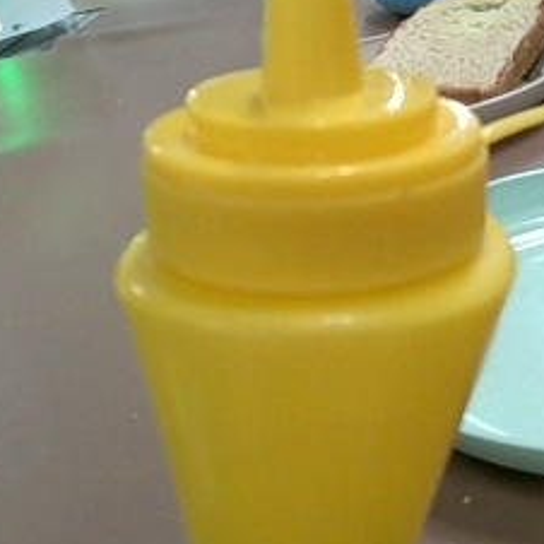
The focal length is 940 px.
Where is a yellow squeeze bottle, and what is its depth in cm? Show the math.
Pixel: (318, 270)
Endpoints: (120, 270), (475, 377)
Size in the image = sqrt((475 - 120)^2 + (377 - 270)^2) = 371 px
Actual size ≈ 3.5 cm
Depth = focal length * actual size / size in the image = 940 * 3.5 / 371 = 8.9 cm
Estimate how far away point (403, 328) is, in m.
0.08
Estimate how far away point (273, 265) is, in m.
0.08
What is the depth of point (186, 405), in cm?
8.7
